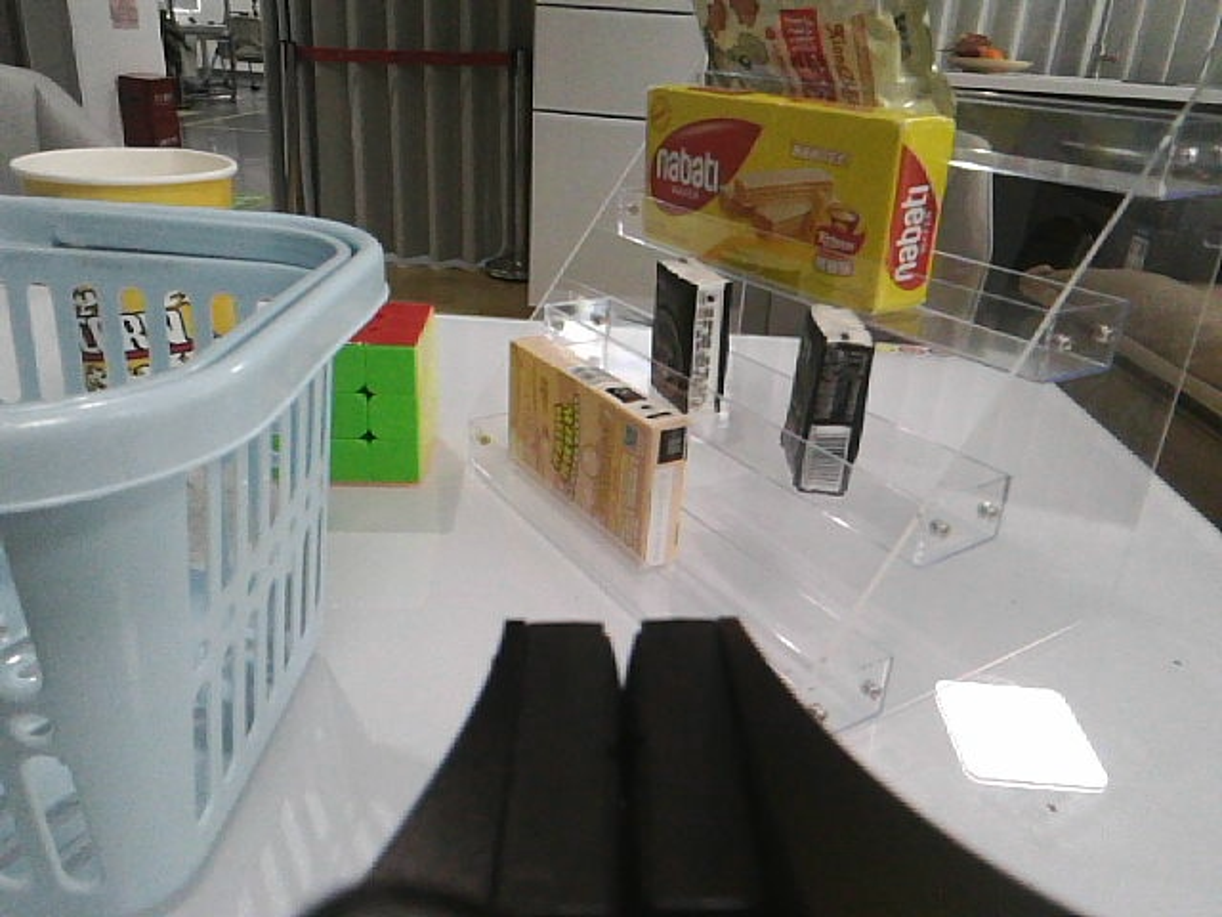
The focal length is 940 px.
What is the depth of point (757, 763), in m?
0.083
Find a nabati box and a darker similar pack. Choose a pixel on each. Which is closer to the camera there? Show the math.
Nabati box: pixel (799, 184), depth: about 47.4 cm
Darker similar pack: pixel (831, 402), depth: about 40.9 cm
Comparison: 40.9 < 47.4
Closer to the camera: darker similar pack
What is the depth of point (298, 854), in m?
0.325
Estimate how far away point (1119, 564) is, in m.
0.539
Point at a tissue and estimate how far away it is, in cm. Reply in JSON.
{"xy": [694, 337], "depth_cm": 49.1}
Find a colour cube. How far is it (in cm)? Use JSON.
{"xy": [382, 394], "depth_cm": 55.1}
